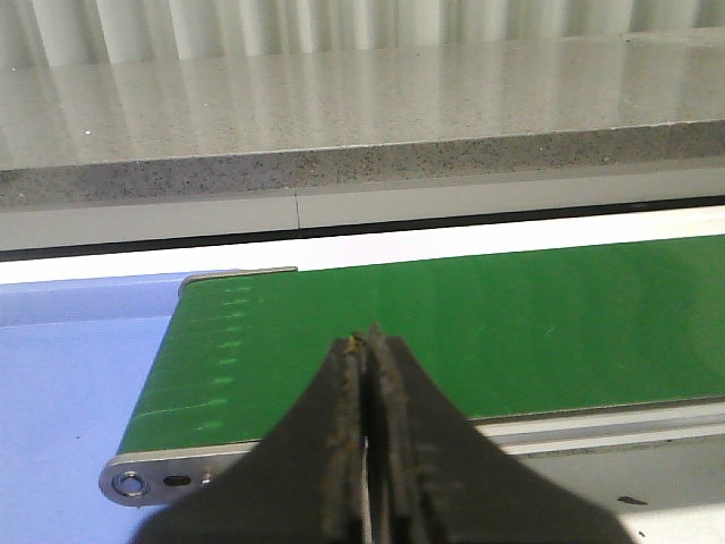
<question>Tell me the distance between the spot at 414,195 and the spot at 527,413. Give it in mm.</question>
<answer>337 mm</answer>
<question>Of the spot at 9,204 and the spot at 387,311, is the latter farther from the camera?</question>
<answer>No</answer>
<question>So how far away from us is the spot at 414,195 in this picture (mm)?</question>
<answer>564 mm</answer>
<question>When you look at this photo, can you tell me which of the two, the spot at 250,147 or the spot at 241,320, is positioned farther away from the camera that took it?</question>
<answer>The spot at 250,147</answer>
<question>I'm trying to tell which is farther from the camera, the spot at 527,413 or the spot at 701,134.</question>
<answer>The spot at 701,134</answer>
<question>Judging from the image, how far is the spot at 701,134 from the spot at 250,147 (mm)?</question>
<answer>442 mm</answer>
